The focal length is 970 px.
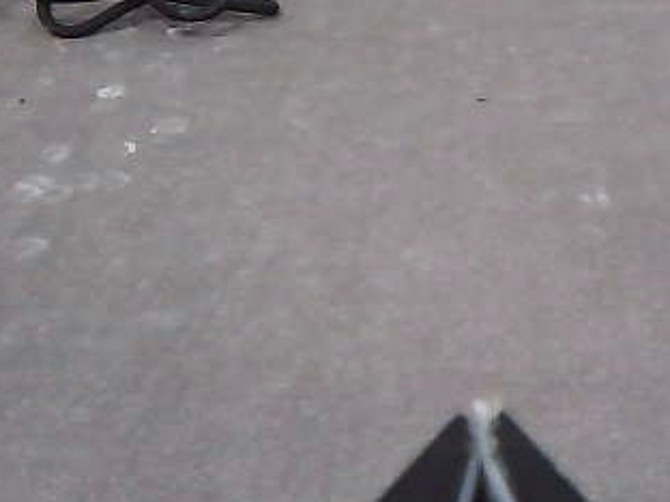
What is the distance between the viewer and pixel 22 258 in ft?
1.260

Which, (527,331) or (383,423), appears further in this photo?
(527,331)

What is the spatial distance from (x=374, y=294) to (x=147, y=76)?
22.8 centimetres

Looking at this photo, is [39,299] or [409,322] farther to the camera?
[39,299]

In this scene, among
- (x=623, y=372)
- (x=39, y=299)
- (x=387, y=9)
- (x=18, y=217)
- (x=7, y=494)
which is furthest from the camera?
(x=387, y=9)

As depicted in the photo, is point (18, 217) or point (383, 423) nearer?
point (383, 423)

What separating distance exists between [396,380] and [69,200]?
17.6 cm

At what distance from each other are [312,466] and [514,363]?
0.076 meters

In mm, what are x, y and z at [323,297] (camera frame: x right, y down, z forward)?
(-4, 17, 354)

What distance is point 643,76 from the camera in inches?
19.70

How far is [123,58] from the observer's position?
543mm

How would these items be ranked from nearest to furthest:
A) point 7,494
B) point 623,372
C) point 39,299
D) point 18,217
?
point 7,494 → point 623,372 → point 39,299 → point 18,217

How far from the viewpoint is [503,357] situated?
1.049 feet

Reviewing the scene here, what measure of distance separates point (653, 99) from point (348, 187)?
6.86 inches

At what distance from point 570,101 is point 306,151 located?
5.45 inches

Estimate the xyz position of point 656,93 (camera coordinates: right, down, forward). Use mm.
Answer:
(165, -82, 482)

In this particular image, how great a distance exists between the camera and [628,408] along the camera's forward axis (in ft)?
0.966

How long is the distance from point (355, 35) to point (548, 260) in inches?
9.66

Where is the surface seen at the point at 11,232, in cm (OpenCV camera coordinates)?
(-12.3, -0.7, 39.9)

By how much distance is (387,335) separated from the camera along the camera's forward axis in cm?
33.2

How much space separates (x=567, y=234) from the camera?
14.90 inches

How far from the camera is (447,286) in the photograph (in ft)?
1.162

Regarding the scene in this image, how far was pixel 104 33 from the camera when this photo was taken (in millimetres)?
574
